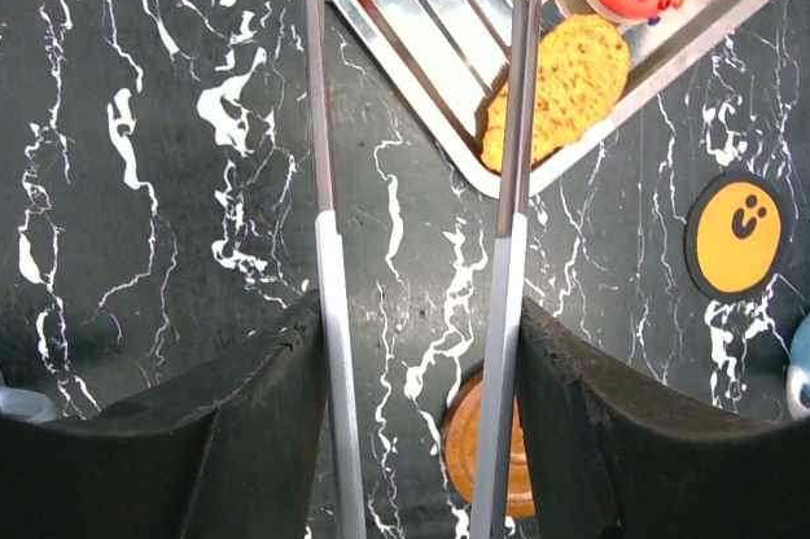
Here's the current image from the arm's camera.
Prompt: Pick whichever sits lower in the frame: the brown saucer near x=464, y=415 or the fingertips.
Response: The brown saucer near x=464, y=415.

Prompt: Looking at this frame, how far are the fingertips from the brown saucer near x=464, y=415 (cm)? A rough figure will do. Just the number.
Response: 22

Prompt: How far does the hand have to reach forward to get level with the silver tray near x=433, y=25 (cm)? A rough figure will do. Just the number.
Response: 21

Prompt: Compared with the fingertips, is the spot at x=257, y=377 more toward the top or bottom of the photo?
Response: Bottom.

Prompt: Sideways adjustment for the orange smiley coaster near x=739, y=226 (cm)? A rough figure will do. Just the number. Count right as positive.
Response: +21

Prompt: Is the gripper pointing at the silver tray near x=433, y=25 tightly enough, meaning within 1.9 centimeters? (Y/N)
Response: N.

